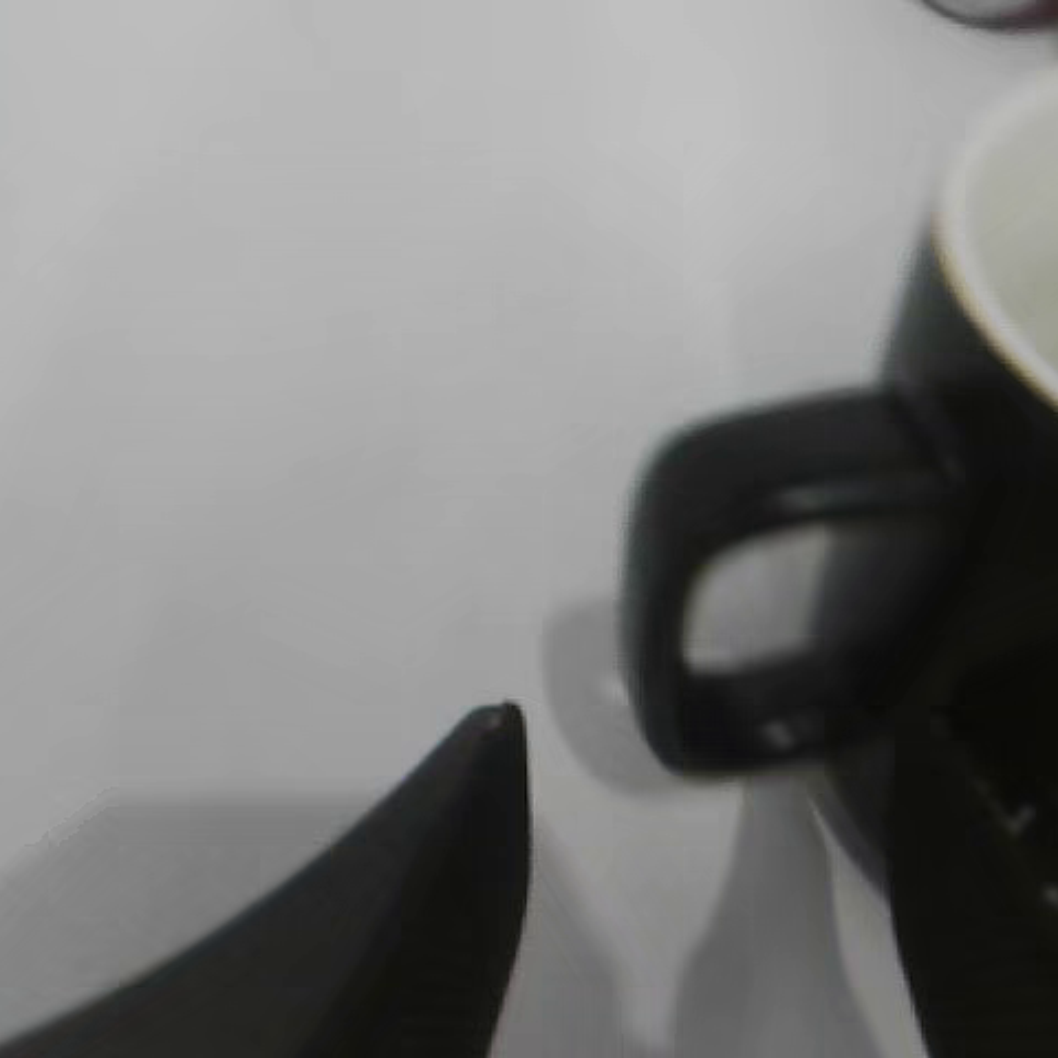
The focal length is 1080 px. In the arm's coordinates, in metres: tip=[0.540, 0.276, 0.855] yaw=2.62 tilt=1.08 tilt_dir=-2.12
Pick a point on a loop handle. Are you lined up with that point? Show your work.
Loop handle: at (741, 585)
Where the gripper would land if lowered vertically: (696, 897)
Error right in the picture ≈ 0.007 m
Error up in the picture ≈ 0.049 m
Picture right, in the arm's axes = (cos(yaw), sin(yaw)) = (cos(2.62), sin(2.62)) = (-0.867, 0.498)
Picture up, in the arm's axes = (-sin(yaw), cos(yaw)) = (-0.498, -0.867)
Move = error right * picture right + error up * picture up = 0.007 * (-0.867, 0.498) + 0.049 * (-0.498, -0.867) = (-0.030, -0.039) m
New position = tip + move = (0.540, 0.276) + (-0.030, -0.039) = (0.510, 0.237) m
Distance to move = sqrt((-0.030)^2 + (-0.039)^2) = 0.049 m
Lined up (within 0.02 m)? 0.049 >= 0.02, so no
